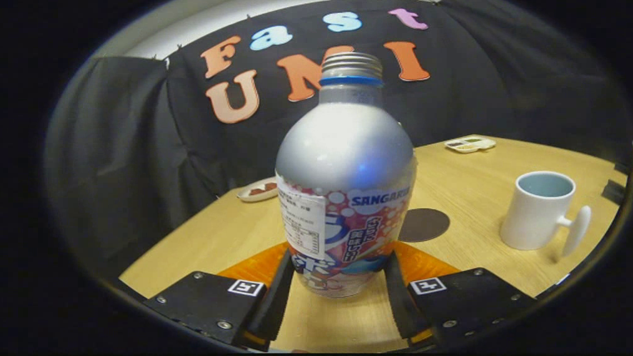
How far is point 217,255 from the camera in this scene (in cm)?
32.1

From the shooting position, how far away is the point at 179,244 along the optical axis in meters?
0.415

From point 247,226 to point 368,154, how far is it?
419mm

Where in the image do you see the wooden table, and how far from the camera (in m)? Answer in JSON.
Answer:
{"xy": [476, 181], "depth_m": 0.279}

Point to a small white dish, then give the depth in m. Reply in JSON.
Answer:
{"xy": [470, 143], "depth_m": 0.463}

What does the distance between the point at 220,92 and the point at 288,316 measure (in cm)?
97.0

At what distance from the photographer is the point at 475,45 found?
1.658 feet

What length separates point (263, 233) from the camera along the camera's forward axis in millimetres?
373

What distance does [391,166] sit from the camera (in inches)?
2.96

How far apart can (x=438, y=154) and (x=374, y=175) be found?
0.541 m

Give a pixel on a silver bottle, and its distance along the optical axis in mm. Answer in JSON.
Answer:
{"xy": [344, 156], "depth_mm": 74}

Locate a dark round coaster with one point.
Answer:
[425,224]

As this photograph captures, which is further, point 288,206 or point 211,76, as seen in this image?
point 211,76

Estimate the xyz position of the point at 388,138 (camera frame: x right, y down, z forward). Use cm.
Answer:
(2.9, -1.9, 7.8)

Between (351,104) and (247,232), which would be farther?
(247,232)

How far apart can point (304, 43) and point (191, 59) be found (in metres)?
0.607

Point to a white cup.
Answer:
(536, 211)

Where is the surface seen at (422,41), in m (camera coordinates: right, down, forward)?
(0.440, -0.668, 0.587)

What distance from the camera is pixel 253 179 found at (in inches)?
36.73

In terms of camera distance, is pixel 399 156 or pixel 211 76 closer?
pixel 399 156

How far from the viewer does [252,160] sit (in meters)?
0.900

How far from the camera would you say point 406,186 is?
8.2cm
